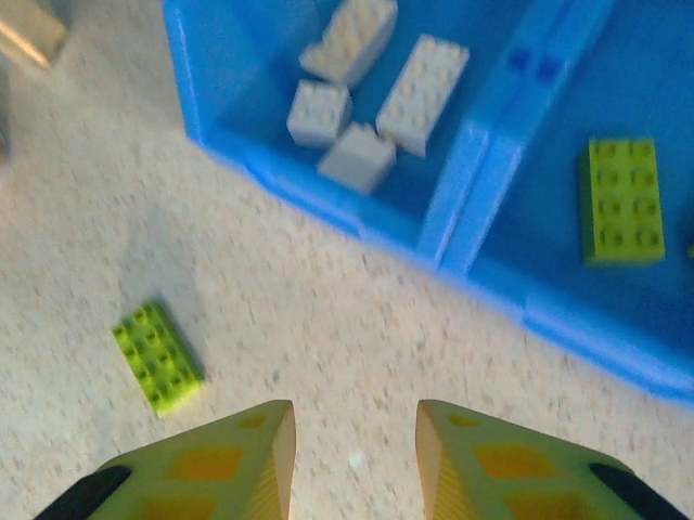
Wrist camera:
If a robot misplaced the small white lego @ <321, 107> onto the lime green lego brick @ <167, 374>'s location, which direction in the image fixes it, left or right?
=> right
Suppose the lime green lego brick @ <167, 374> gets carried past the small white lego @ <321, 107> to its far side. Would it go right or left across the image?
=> right
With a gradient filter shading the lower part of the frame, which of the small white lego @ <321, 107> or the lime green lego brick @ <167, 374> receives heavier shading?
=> the lime green lego brick
